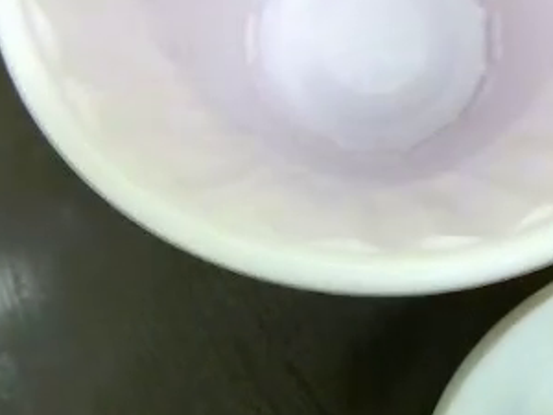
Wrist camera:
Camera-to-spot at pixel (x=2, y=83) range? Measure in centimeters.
19.0 cm
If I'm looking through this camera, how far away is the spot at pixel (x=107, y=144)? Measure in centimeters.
7.3 cm
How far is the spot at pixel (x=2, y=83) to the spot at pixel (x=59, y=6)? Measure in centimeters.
12.5 cm
